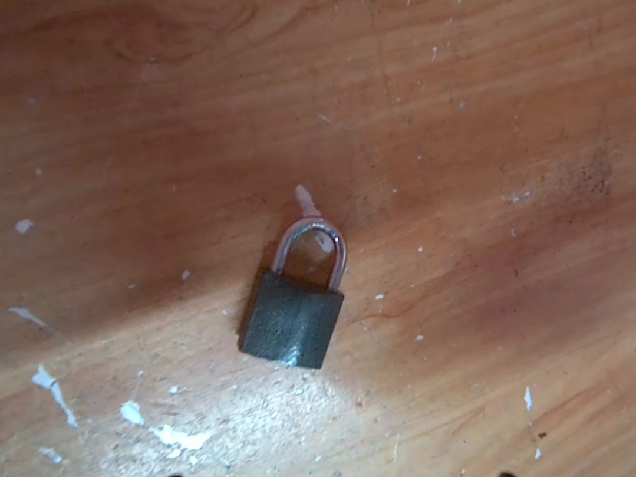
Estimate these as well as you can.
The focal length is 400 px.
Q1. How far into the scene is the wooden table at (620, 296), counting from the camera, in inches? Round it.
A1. roughly 8 inches

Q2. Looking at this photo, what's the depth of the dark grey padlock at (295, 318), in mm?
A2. roughly 140 millimetres

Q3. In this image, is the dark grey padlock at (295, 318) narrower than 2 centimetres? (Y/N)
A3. N

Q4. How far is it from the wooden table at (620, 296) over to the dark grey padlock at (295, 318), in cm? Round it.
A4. roughly 18 centimetres

